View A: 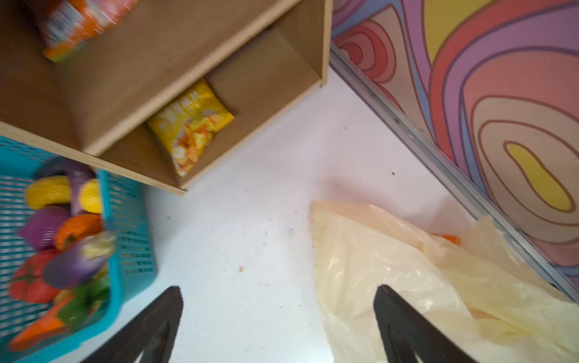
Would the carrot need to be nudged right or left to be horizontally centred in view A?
Right
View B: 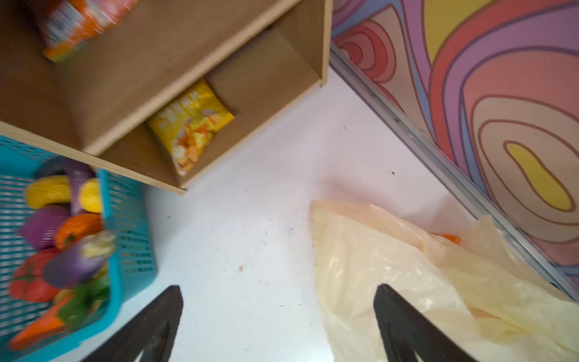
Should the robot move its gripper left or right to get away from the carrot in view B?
Right
